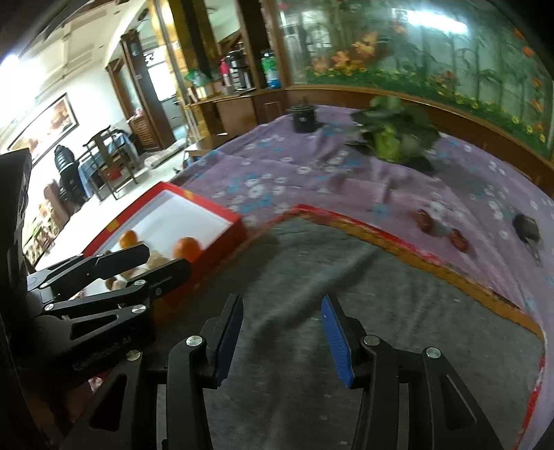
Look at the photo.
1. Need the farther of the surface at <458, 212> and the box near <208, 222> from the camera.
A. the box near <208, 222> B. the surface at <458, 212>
A.
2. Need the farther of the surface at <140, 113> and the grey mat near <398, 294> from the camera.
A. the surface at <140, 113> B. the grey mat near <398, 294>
A.
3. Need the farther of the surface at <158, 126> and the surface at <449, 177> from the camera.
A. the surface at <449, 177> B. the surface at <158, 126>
B.
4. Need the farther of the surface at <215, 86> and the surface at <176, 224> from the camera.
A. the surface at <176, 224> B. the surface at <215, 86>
B.
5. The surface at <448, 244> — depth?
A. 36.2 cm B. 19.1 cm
B.
